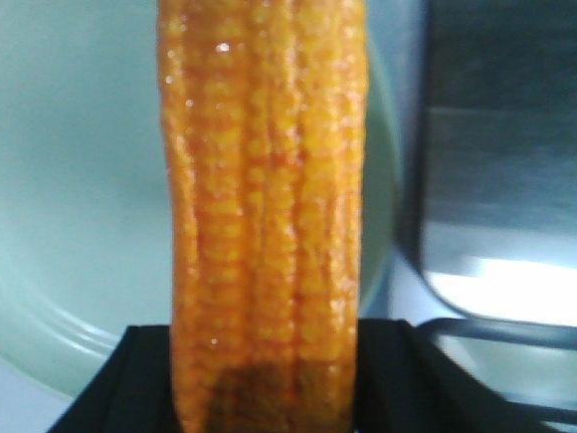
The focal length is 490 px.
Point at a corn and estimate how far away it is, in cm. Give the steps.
Position in the image: (264, 77)
Endpoints: (174, 238), (359, 238)
Size in pixels = 359 - 174 = 185 px
Real size ~ 3.2 cm
Depth = focal length * real size / size in pixels = 490 * 3.2 / 185 = 8.5 cm
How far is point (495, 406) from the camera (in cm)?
7.5
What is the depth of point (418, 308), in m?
0.168
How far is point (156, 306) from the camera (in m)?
0.205
